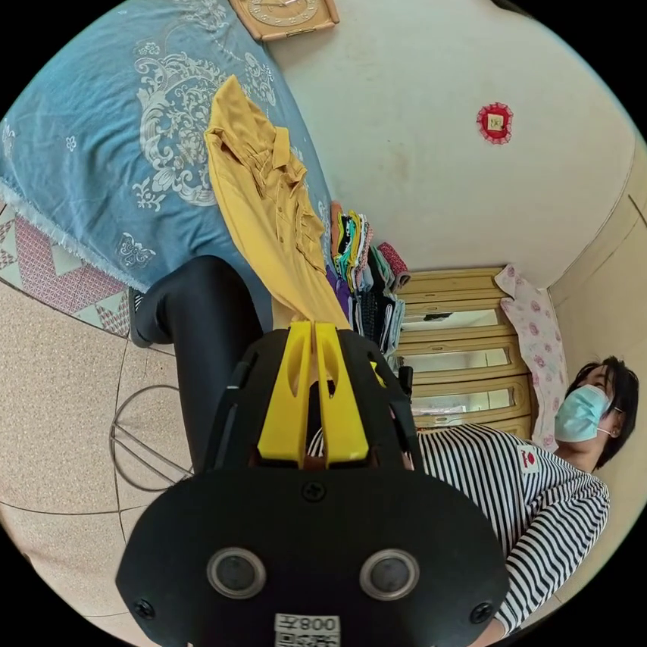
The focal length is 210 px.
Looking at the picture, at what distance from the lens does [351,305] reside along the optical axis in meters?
1.26

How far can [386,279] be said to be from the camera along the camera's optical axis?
1389 millimetres

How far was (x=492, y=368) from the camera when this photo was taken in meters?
1.36

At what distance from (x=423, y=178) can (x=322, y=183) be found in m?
0.59

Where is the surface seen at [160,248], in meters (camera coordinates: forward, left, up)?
(0.287, 0.278, 0.133)

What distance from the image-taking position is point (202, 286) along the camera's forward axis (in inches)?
10.38

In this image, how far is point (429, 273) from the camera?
69.54 inches

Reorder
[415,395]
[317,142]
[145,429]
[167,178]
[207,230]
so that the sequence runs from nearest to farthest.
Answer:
[167,178], [207,230], [145,429], [317,142], [415,395]

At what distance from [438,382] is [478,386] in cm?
33.9

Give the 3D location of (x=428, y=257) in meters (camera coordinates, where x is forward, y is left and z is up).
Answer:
(1.657, -0.898, 0.562)

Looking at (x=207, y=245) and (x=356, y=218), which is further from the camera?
(x=356, y=218)

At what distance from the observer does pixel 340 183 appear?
107.7 cm

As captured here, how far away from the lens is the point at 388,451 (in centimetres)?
6.0

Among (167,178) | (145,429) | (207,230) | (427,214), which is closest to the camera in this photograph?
(167,178)

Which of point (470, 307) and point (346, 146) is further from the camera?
point (470, 307)

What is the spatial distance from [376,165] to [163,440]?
5.250 feet

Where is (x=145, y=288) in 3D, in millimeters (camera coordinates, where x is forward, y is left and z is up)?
(388, 414, 87)

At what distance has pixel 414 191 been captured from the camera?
1.09 meters

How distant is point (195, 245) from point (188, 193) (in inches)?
3.50

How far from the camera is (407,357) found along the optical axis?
161.2cm

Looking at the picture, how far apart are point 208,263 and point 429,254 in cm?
178.6

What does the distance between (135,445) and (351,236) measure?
1.27m

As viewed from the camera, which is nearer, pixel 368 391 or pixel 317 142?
pixel 368 391
